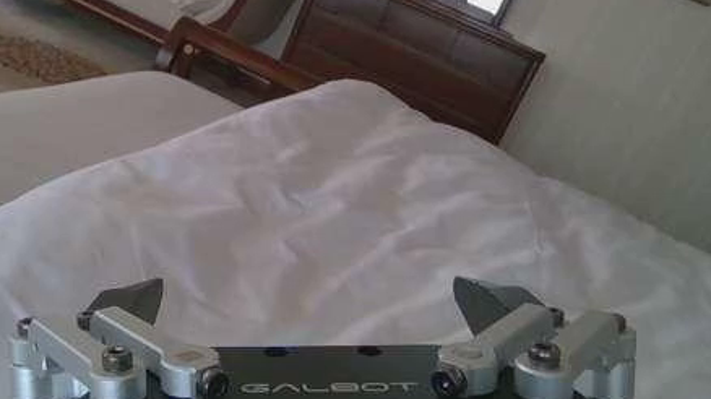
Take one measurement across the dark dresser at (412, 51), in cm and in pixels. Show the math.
True size ≈ 110.4 cm
Edges: (301, 10), (523, 92)
Size in the image = sqrt((523 - 301)^2 + (92 - 10)^2) = 237 px
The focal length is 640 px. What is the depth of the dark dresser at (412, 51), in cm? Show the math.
Depth = focal length * true size / size in the image = 640 * 110.4 / 237 = 298.1 cm
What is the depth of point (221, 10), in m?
2.987
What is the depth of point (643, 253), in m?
1.150
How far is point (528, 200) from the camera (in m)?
1.183
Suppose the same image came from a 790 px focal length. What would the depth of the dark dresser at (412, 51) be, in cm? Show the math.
Depth = focal length * true size / size in the image = 790 * 110.4 / 237 = 368.0 cm
